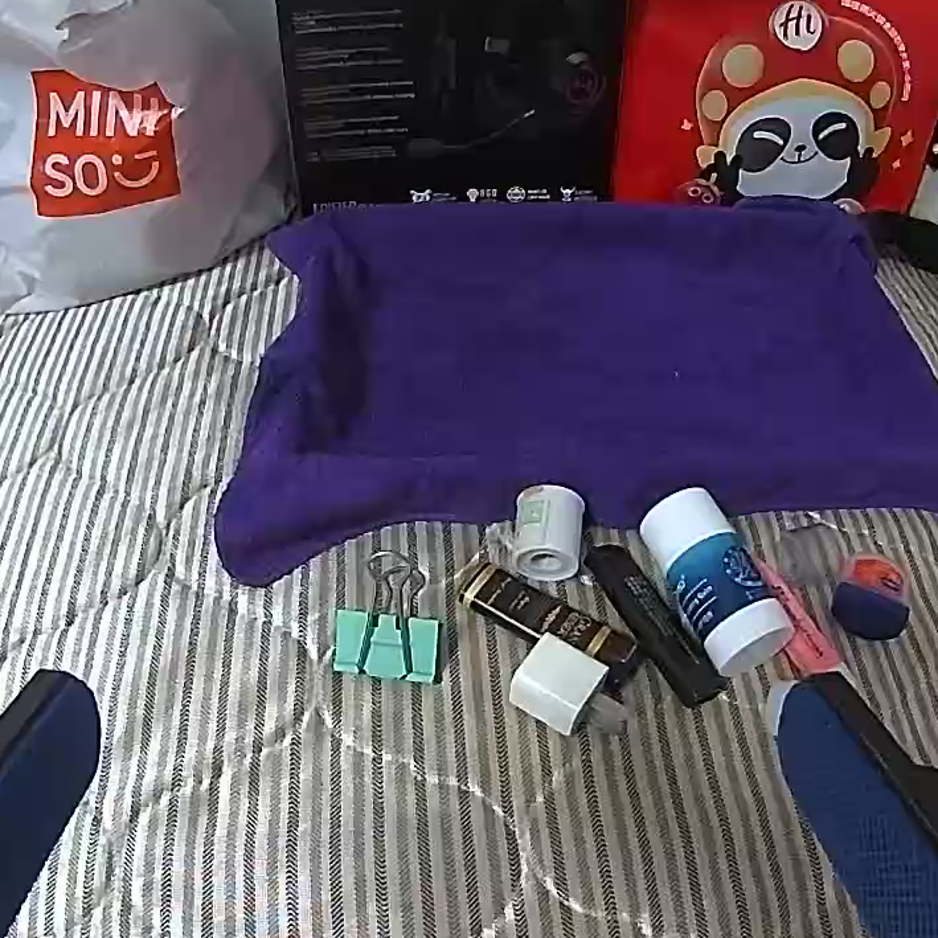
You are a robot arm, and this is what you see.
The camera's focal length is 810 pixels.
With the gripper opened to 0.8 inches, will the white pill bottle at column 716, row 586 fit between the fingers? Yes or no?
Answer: no
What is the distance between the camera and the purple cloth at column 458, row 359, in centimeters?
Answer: 44 centimeters
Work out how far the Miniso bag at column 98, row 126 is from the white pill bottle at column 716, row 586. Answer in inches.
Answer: 15 inches
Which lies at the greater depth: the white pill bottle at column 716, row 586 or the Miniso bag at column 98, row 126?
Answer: the Miniso bag
